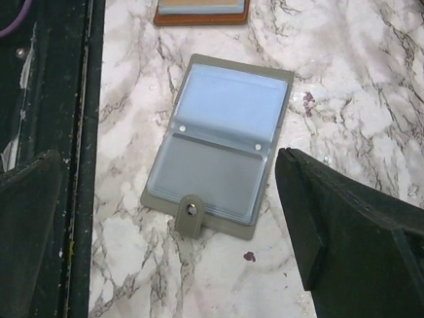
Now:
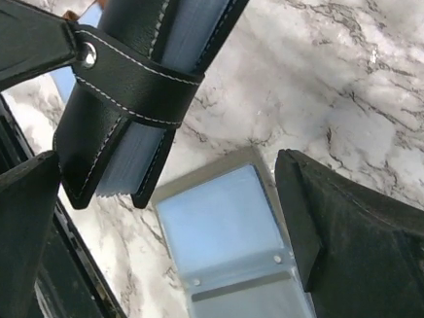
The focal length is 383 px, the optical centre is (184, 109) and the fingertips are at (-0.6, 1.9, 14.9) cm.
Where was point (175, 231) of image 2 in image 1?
[193, 89]
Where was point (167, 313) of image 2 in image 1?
[137, 137]
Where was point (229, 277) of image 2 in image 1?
[211, 138]
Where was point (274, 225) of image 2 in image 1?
[274, 126]
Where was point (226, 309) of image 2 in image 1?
[194, 154]
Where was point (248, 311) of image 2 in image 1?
[211, 164]
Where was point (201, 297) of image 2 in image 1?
[181, 137]
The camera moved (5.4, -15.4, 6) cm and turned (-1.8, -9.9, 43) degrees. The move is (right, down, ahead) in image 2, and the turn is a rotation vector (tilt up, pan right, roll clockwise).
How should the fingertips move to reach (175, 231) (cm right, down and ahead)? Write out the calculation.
Match in image 1: (193, 89)
Lens distortion: small
Corrected for the turn = (193, 89) rotated by (1.8, 9.9, -43) degrees = (233, 53)
Shift in y = 53 - 231 = -178 px
Pixels from centre = 53 - 109 = -56 px
Depth = (focal length * move down - pixels from centre * move ahead) / shift = (383 * (-15.4) - (-56) * 6) / (-178) = (-5898.2 - (-336)) / (-178) = -5562.2 / (-178) = 31.2 cm
Right of the camera = (x - centre x) * depth / focal length = (175 - 184) * 31.2 / 383 = -0.7 cm
Down from the camera = (y - centre y) * depth / focal length = (231 - 109) * 31.2 / 383 = 9.9 cm
From the fingertips = (right, down, depth) - fingertips = (-0.7, 9.9, 31.2) - (-0.6, 1.9, 14.9) = (-0.1, 8.0, 16.3) cm
Between the fingers? no
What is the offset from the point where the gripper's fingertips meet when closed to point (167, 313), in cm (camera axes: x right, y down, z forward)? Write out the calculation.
Match in image 1: (137, 137)
Lens distortion: small
Corrected for the turn = (137, 137) rotated by (1.8, 9.9, -43) degrees = (225, 127)
Shift in y = 127 - 313 = -186 px
Pixels from centre = 127 - 109 = 18 px
Depth = (focal length * move down - pixels from centre * move ahead) / shift = (383 * (-15.4) - 18 * 6) / (-186) = (-5898.2 - 108) / (-186) = -6006.2 / (-186) = 32.3 cm
Right of the camera ≈ -1.5 cm
Down from the camera ≈ 17.4 cm
From the fingertips = (right, down, depth) - fingertips = (-1.5, 17.4, 32.3) - (-0.6, 1.9, 14.9) = (-0.9, 15.5, 17.4) cm
Between the fingers? no
